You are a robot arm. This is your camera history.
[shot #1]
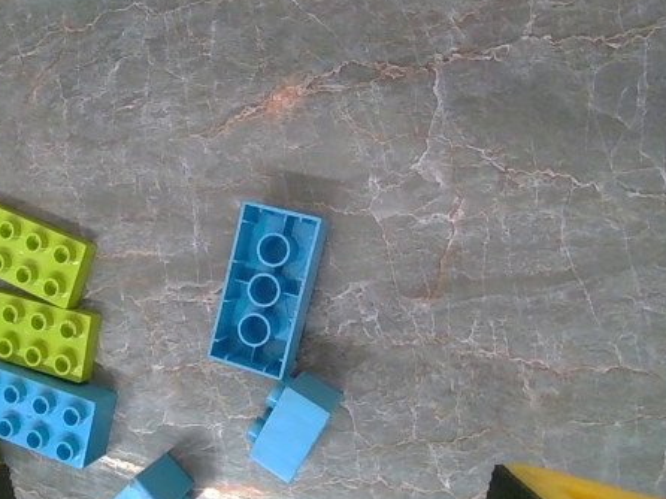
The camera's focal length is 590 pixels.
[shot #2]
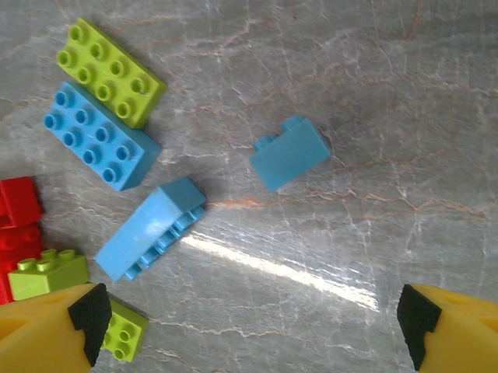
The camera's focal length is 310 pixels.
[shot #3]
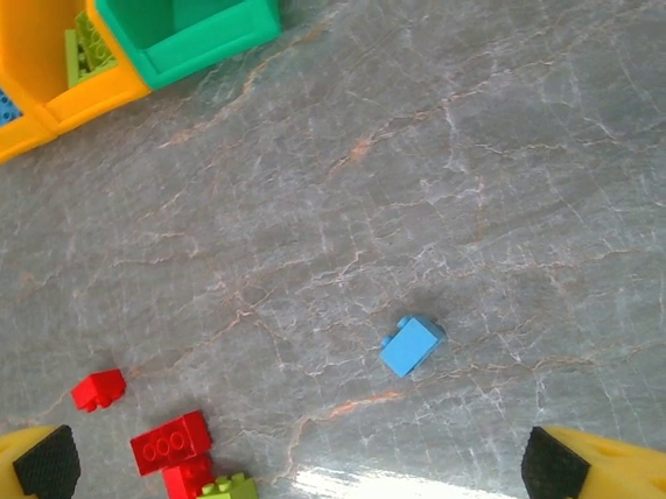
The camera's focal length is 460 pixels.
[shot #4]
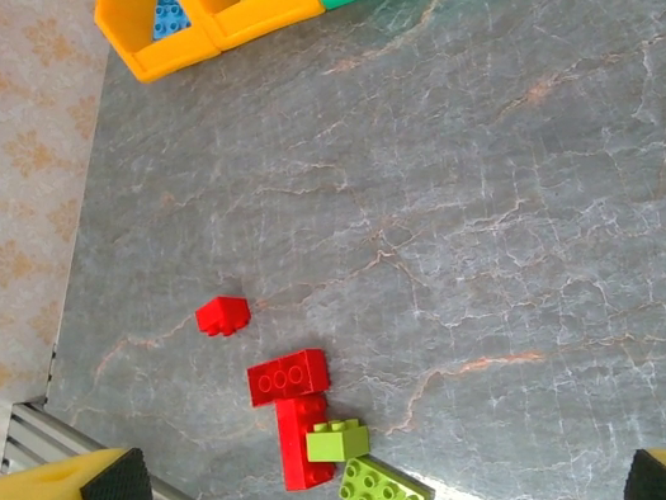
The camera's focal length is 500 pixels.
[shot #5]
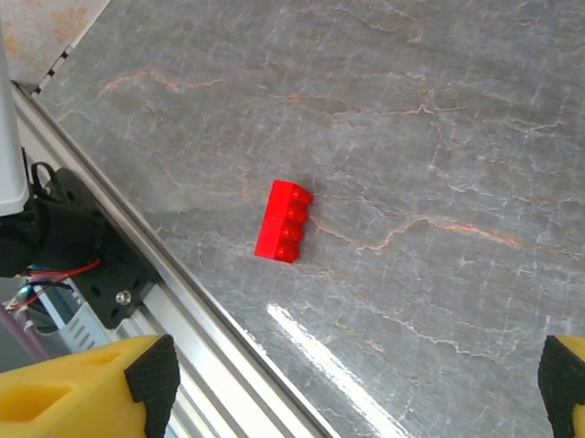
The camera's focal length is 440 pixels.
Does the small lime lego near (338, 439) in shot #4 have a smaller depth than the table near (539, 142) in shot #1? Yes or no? No.
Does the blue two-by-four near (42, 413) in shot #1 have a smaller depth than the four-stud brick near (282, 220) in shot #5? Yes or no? Yes.
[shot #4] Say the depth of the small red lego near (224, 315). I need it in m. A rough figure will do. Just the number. 0.41
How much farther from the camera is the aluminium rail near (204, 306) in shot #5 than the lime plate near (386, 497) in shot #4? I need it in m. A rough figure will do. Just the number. 0.06
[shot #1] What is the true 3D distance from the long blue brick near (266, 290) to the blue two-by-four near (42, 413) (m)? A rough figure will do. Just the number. 0.12
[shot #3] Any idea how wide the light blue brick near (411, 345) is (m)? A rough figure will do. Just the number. 0.02
